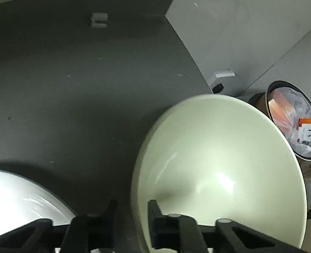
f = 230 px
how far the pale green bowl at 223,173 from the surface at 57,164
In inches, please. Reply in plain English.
The straight-line distance between the pale green bowl at 223,173 and the surface at 57,164 is 5.6 inches.
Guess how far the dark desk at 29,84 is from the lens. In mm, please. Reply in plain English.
The dark desk at 29,84 is at a depth of 192 millimetres.
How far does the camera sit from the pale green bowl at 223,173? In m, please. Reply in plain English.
The pale green bowl at 223,173 sits 0.195 metres from the camera.
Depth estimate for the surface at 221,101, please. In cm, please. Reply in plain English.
The z-distance from the camera to the surface at 221,101 is 16.6 centimetres.
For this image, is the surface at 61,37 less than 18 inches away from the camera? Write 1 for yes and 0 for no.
1
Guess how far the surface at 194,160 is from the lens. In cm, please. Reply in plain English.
From where the picture was taken, the surface at 194,160 is about 19.1 centimetres away.
